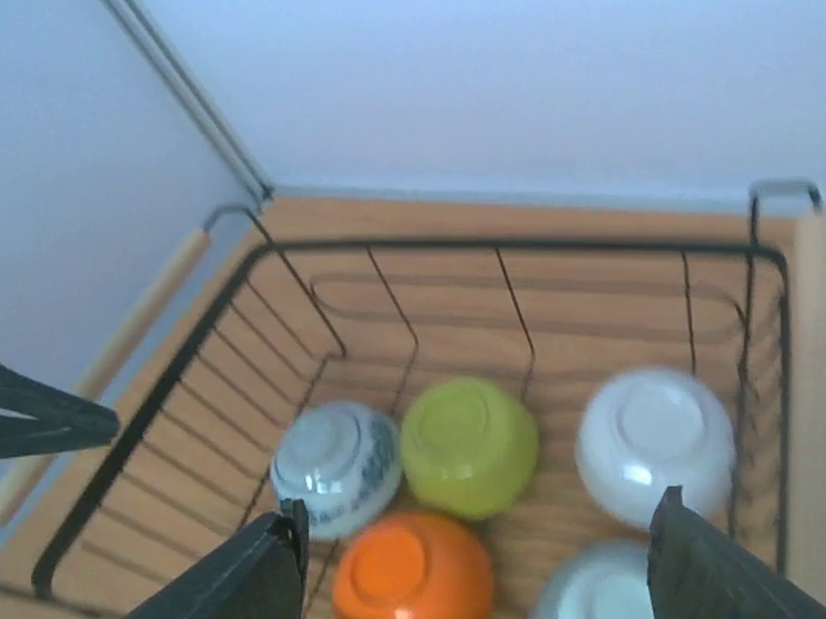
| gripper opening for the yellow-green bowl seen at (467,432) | 4.1 inches |
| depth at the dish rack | 27.0 inches |
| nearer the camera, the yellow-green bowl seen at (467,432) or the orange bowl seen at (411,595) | the orange bowl |
